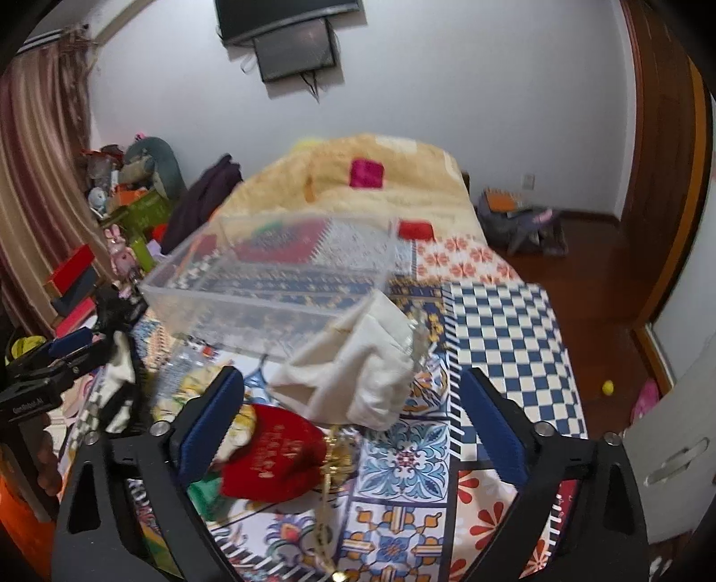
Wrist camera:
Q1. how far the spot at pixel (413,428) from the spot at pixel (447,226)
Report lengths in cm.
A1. Approximately 45.7 centimeters.

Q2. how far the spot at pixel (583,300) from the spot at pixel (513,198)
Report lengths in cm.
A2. Approximately 63.3 centimeters.

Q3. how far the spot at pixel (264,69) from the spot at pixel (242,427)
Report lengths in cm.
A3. Approximately 154.7 centimeters.

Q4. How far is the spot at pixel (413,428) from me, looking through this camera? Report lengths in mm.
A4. 189 millimeters, roughly.

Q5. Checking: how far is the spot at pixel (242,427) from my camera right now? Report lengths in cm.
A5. Roughly 15.9 centimeters from the viewpoint.

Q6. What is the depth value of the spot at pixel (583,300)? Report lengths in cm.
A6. Around 92.3 centimeters.

